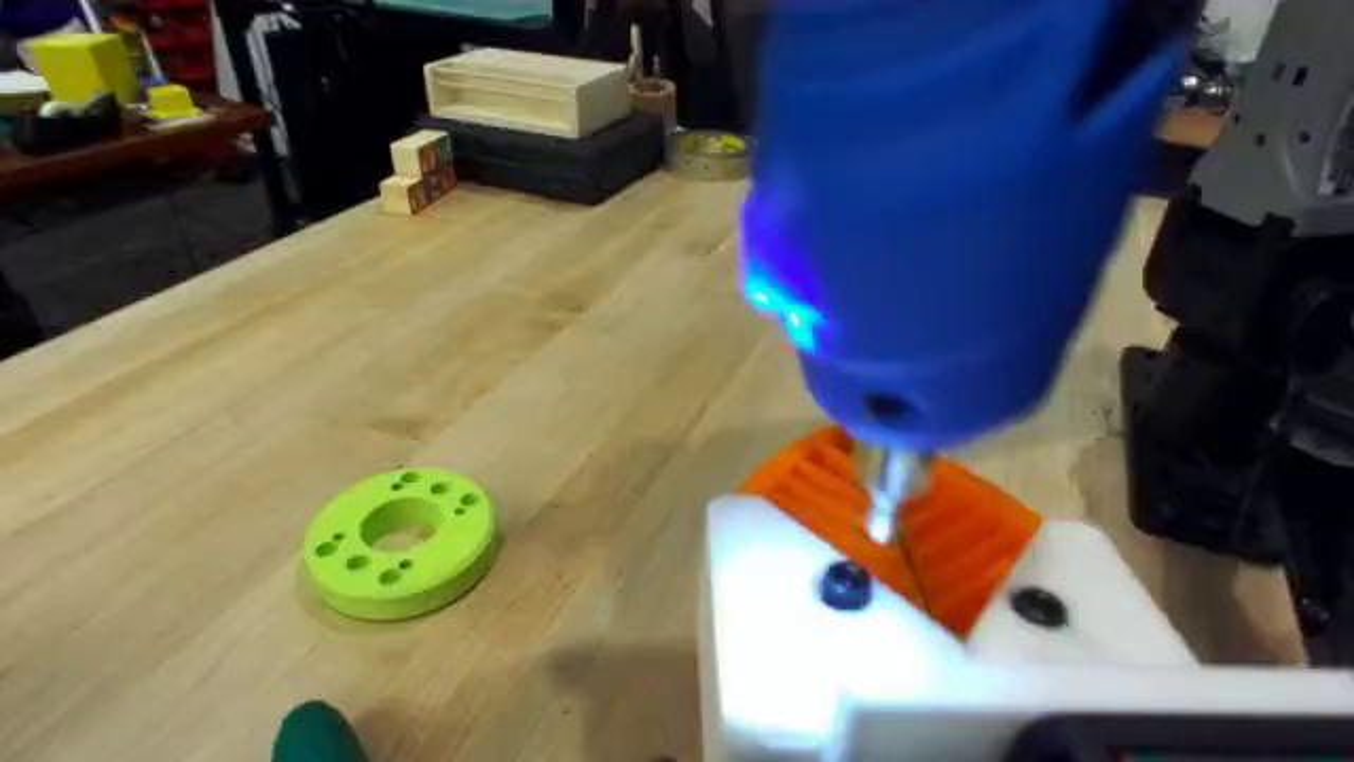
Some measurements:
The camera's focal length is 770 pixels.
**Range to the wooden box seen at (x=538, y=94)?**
Around 77.0 centimeters

